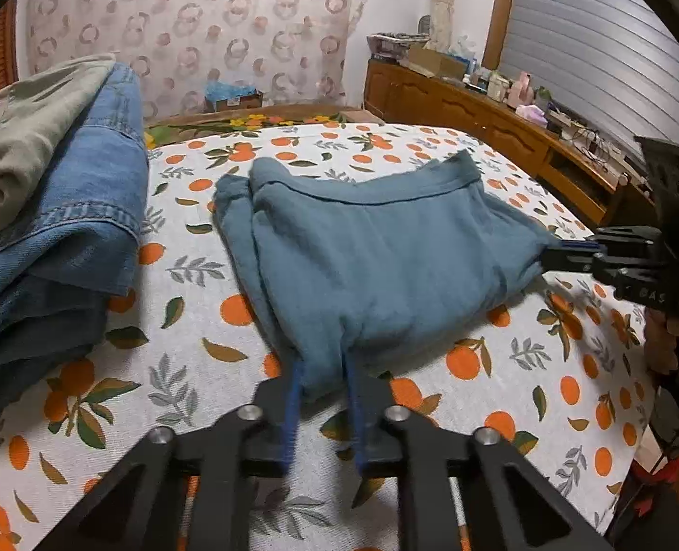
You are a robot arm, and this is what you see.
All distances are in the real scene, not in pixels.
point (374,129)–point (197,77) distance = 67 in
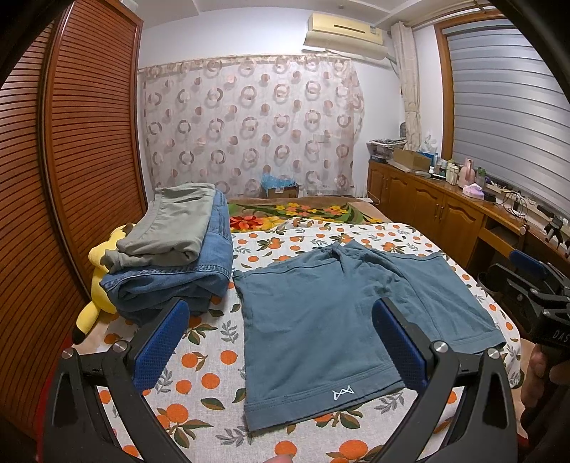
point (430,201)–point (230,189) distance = 70 in
